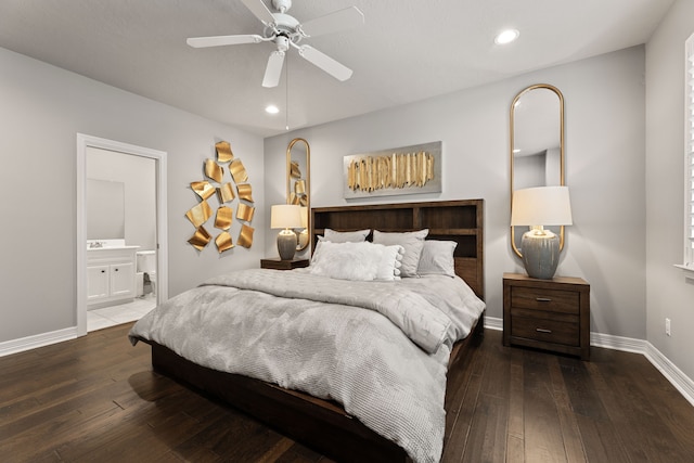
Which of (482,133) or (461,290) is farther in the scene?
(482,133)

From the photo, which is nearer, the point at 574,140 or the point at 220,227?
the point at 574,140

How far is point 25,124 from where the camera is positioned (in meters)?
2.80

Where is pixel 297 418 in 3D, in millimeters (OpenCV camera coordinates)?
(-251, 951, 1565)

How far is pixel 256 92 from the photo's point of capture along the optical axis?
3480mm

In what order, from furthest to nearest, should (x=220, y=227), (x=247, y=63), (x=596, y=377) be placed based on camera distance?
1. (x=220, y=227)
2. (x=247, y=63)
3. (x=596, y=377)

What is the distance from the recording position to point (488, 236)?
3305mm

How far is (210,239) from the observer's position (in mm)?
4344

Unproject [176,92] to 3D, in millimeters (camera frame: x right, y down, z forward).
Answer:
(-1943, -1579, 3494)

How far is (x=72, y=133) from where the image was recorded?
10.1 ft

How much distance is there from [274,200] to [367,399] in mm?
4147

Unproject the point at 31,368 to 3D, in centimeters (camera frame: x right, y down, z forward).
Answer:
(-247, 107, 241)

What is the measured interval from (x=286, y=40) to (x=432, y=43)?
4.10 ft

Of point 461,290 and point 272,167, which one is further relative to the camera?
point 272,167

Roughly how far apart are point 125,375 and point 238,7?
278cm

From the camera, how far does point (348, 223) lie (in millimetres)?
4270

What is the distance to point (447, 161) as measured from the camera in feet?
11.7

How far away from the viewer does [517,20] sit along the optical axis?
2295mm

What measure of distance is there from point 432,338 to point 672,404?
1.63 metres

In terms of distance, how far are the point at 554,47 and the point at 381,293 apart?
263 centimetres

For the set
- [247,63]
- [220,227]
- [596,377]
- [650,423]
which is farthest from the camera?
[220,227]

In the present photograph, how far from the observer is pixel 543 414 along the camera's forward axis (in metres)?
1.76

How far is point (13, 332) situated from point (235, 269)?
2365mm
